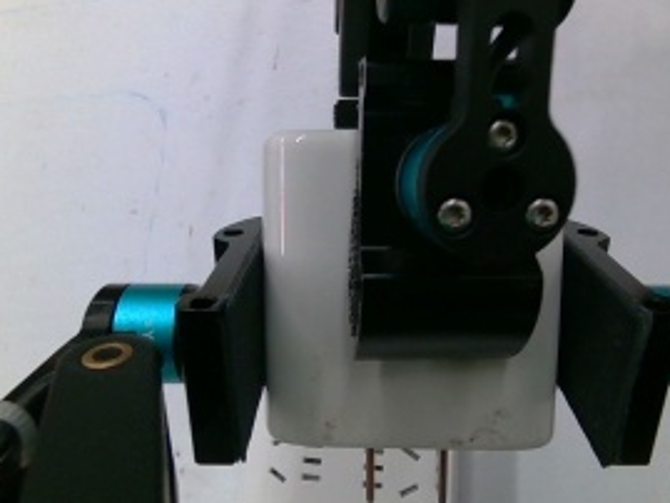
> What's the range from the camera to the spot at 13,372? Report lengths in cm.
30.2
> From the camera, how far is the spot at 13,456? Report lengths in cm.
6.8
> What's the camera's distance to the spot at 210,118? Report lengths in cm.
31.0
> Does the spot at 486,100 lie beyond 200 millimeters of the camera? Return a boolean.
false
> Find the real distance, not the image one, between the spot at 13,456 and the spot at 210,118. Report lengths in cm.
26.5
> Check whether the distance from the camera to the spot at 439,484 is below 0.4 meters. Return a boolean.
true
